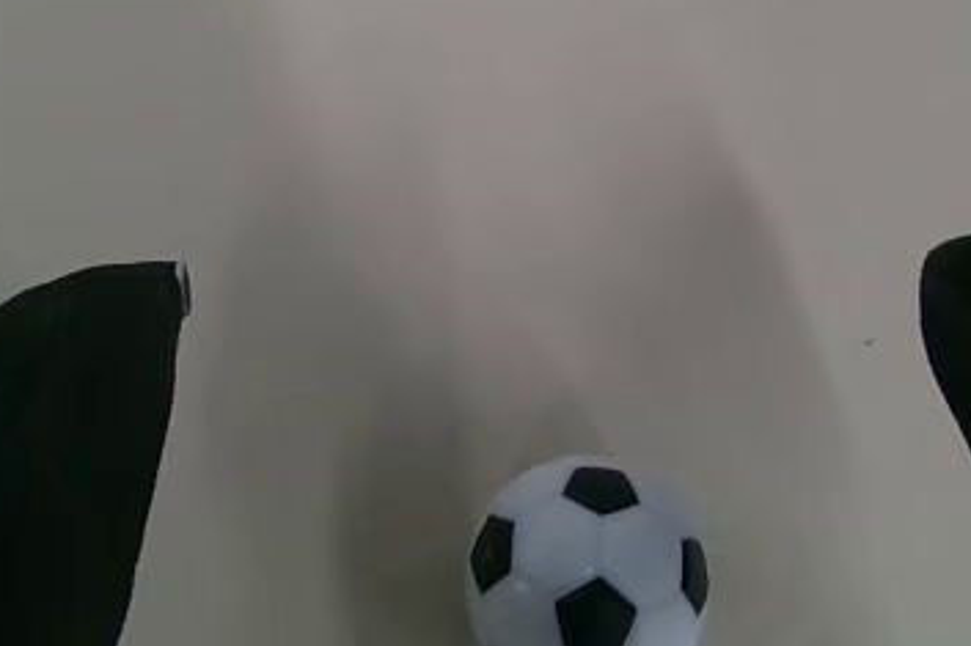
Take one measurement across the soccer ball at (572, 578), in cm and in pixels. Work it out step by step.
Real span ≈ 2.4 cm
Opposite edges: (477, 534), (696, 636)
Apparent span = √((696 - 477)² + (636 - 534)²) = 242 px
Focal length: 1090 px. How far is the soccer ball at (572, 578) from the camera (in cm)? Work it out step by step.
Depth = focal length · real span / apparent span = 1090 · 2.4 / 242 = 10.8 cm
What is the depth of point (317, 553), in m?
0.11
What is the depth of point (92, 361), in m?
0.08
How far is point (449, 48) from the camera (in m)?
0.16
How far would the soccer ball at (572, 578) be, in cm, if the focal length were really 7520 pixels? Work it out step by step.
Depth = focal length · real span / apparent span = 7520 · 2.4 / 242 = 74.6 cm
